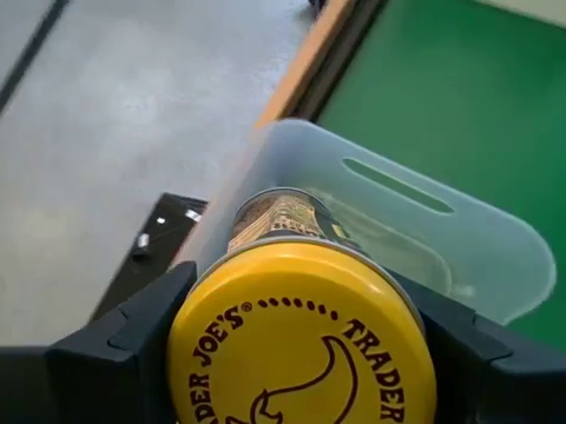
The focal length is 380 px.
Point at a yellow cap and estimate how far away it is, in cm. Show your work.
Pixel: (297, 349)
Edges: (171, 333), (421, 333)
Apparent size = 421 - 171 = 250 px
Physical size ≈ 4.4 cm
Distance from the camera = focal length * physical size / apparent size = 380 * 4.4 / 250 = 6.7 cm
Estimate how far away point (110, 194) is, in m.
1.227
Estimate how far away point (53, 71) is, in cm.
137.4
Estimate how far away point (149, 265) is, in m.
0.623
